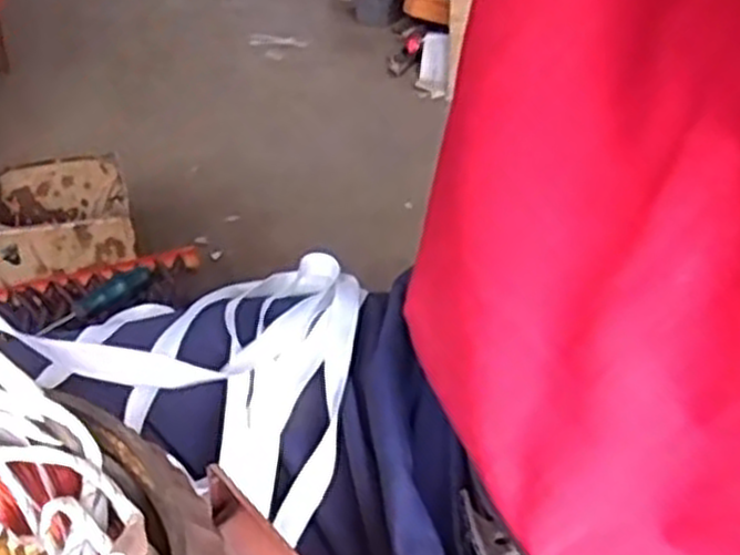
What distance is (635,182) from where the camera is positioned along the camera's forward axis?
0.28 meters

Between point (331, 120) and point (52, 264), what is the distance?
0.88 metres

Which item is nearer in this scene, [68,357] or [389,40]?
[68,357]

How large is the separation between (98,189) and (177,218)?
0.920 ft

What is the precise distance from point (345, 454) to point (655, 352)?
19.5 centimetres

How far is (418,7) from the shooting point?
6.844 feet

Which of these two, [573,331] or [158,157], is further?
[158,157]

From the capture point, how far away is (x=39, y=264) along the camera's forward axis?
101.6 centimetres

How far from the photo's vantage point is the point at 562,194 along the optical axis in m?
0.30

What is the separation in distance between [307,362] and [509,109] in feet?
0.71

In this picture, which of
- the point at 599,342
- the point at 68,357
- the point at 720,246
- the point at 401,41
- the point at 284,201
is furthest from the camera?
the point at 401,41

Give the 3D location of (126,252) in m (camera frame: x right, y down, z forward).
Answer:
(-0.298, -0.031, 1.043)

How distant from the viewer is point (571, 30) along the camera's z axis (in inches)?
10.93

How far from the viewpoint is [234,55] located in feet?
6.74

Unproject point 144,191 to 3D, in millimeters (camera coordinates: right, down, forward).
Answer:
(-398, -153, 1508)

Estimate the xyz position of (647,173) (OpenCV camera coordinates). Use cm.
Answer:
(8.1, -3.1, 27.7)

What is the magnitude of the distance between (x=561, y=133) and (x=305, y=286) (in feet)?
0.90

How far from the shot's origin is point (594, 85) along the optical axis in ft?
0.92

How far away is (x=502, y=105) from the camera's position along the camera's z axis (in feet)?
0.98

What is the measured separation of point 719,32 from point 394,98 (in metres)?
1.70

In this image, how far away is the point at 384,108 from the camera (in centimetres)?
185.9

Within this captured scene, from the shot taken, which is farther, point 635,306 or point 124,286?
point 124,286

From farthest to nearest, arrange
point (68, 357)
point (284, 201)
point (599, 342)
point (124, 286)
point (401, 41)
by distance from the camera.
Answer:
point (401, 41), point (284, 201), point (124, 286), point (68, 357), point (599, 342)
